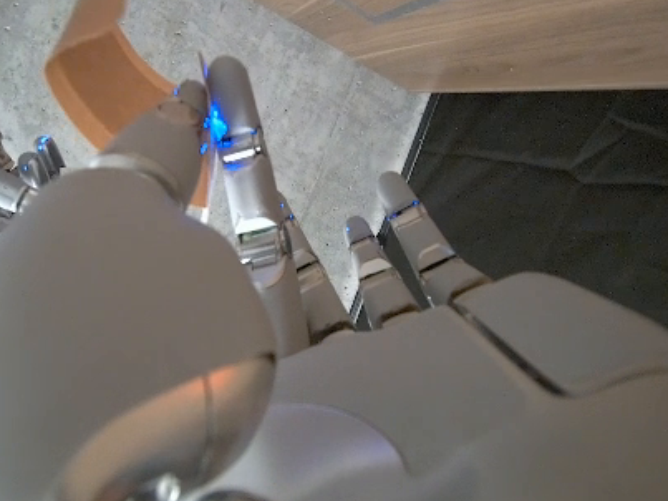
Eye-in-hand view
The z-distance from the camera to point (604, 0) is fifteen inches.
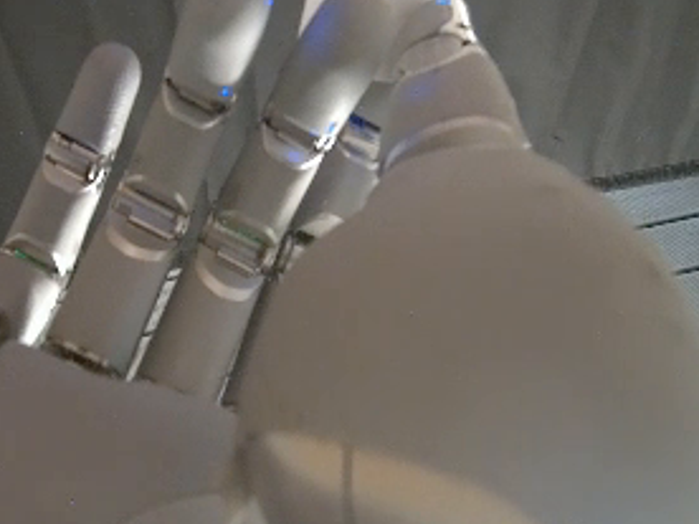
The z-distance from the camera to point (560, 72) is thirty-five inches.
